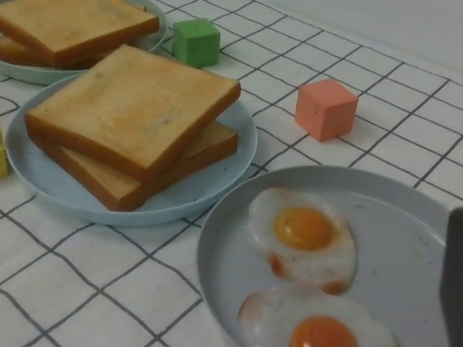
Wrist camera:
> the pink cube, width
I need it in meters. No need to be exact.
0.05 m
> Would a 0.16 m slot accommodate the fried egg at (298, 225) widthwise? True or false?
true
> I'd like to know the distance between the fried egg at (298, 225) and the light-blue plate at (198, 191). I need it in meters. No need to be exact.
0.08 m
